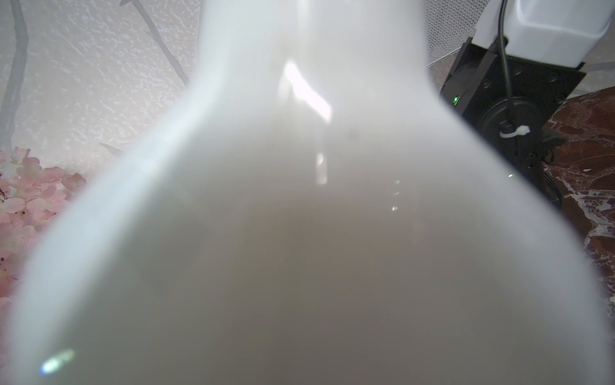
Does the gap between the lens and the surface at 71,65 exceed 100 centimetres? nope
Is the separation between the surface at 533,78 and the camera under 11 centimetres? nope
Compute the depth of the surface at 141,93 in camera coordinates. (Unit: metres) 0.523
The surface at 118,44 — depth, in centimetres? 50.3
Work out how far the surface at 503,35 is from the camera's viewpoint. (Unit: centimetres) 14.7
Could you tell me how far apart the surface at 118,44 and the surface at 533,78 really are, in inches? 29.0
